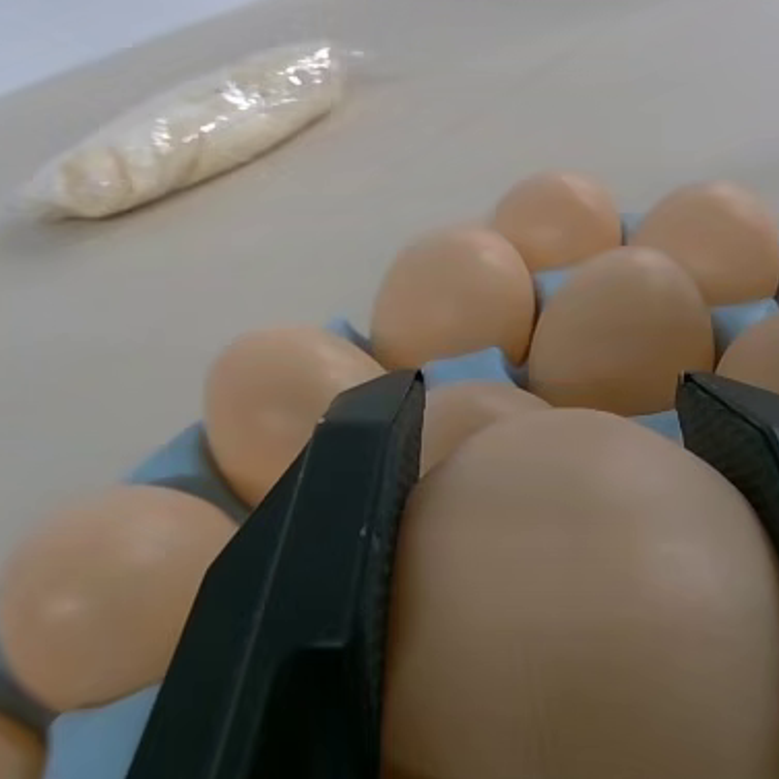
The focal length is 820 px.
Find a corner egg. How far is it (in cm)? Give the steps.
Location: (627, 325)
Endpoints: (536, 331), (711, 331)
Size in pixels = 711 - 536 = 175 px
Physical size ≈ 3.9 cm
Depth = focal length · physical size / size in pixels = 820 · 3.9 / 175 = 18.3 cm
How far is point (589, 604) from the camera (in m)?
0.066
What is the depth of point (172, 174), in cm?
39.2
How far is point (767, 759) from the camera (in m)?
0.061
